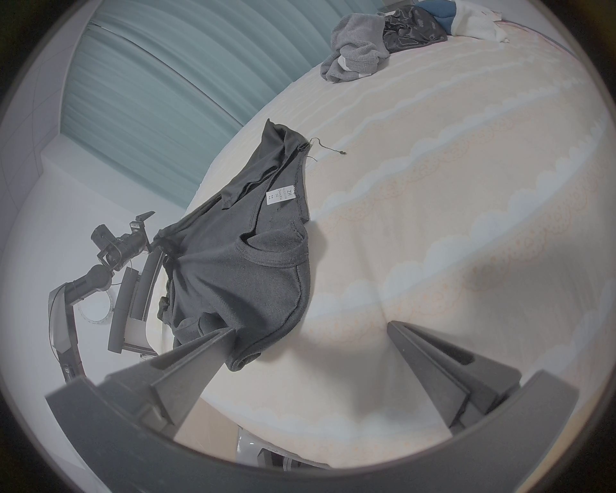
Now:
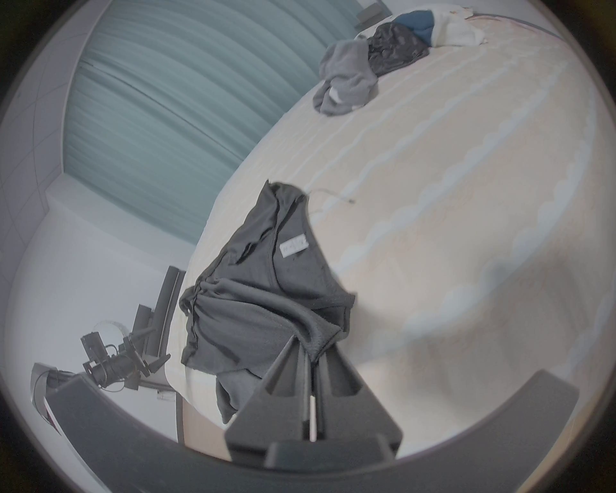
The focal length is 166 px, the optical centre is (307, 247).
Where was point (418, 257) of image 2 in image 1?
[405, 203]
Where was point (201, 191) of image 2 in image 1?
[198, 155]
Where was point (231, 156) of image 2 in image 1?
[233, 123]
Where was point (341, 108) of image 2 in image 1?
[348, 75]
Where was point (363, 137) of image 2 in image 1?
[365, 99]
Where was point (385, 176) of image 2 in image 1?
[380, 131]
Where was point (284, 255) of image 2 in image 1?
[268, 203]
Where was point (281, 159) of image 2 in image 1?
[281, 121]
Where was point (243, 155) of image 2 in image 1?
[245, 121]
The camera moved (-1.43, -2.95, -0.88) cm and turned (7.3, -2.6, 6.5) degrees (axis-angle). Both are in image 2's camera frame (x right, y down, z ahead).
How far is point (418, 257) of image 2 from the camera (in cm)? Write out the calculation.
Same point in image 1: (405, 203)
Lens distortion: too large to triangulate
Depth by eye ≈ 10.2 cm
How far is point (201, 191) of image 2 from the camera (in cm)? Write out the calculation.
Same point in image 1: (198, 155)
Lens distortion: too large to triangulate
Depth by eye ≈ 160.5 cm
